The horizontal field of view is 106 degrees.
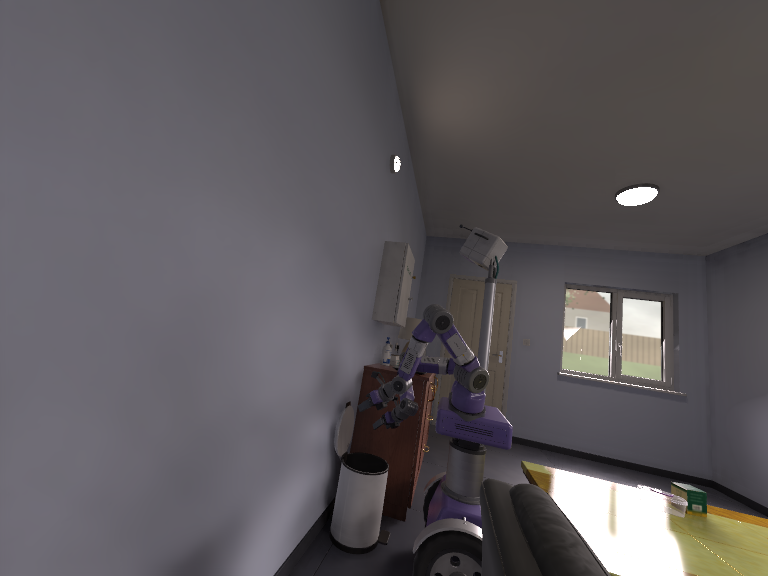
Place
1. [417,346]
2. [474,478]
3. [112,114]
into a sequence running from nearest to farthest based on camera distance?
[112,114], [417,346], [474,478]

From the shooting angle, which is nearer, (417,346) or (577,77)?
(417,346)

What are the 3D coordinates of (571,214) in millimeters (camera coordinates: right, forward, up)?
(2002, 3114, 785)

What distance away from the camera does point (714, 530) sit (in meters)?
1.17

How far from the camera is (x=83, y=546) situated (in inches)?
18.41

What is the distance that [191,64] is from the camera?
0.55m

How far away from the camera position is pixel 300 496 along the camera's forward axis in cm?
121.7

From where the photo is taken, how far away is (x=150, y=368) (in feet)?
1.77

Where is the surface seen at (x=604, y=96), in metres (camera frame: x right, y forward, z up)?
(1.314, 1.738, 1.141)

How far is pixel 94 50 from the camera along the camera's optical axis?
410 mm

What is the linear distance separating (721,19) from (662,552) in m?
2.16

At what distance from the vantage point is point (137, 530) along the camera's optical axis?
0.55 meters

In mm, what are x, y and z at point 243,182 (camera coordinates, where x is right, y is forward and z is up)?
(-341, 708, 256)

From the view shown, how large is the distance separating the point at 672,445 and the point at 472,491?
11.828ft

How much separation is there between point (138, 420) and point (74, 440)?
0.09 m

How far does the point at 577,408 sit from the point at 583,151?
9.644ft

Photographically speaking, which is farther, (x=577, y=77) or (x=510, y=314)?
(x=510, y=314)

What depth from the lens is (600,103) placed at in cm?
178.7

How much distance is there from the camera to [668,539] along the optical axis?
3.417 ft

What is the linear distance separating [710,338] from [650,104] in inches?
125.35

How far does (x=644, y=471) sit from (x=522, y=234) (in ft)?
9.88

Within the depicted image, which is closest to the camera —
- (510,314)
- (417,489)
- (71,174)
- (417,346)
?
(71,174)

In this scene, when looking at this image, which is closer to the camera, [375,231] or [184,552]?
[184,552]
